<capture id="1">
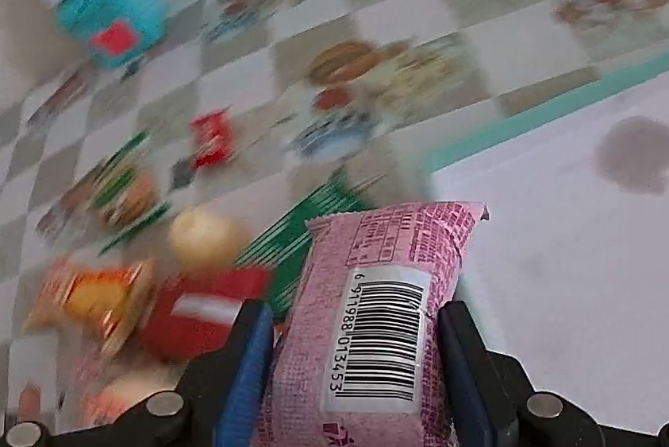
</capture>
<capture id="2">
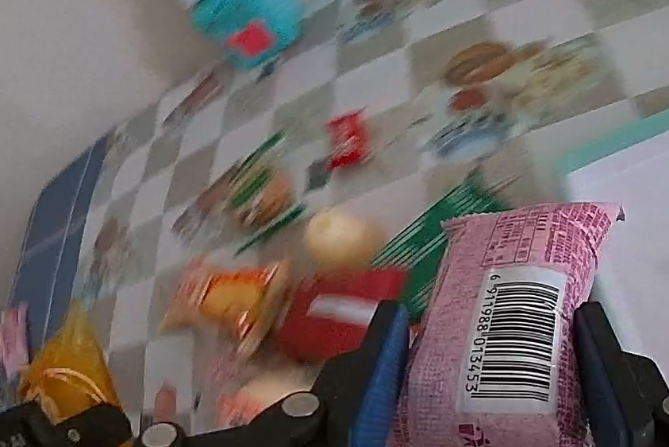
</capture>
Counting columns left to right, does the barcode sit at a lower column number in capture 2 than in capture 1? no
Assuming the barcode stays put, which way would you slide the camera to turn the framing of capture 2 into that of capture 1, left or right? right
